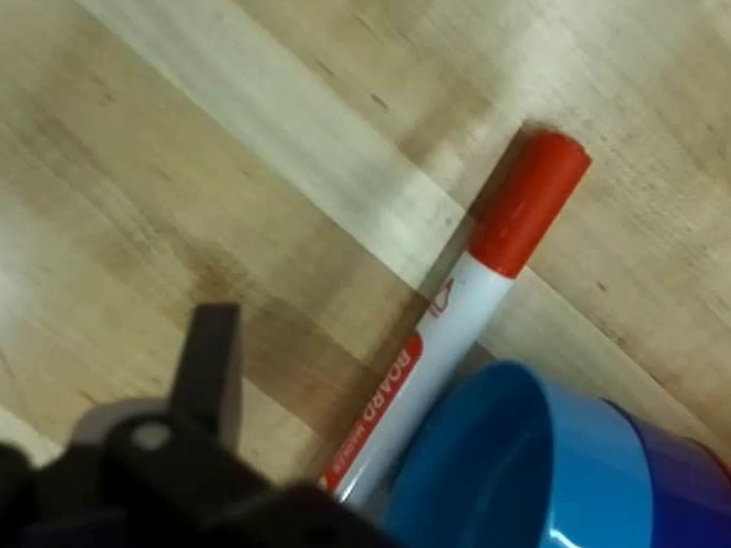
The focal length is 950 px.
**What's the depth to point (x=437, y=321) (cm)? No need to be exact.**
27

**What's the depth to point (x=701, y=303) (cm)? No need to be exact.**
28

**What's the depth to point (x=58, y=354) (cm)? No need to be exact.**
27

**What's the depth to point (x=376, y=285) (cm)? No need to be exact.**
27

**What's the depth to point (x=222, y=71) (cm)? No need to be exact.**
25

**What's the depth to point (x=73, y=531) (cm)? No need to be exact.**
11

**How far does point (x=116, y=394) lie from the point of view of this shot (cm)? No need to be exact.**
28

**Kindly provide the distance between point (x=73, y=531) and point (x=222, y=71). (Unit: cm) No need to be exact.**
16

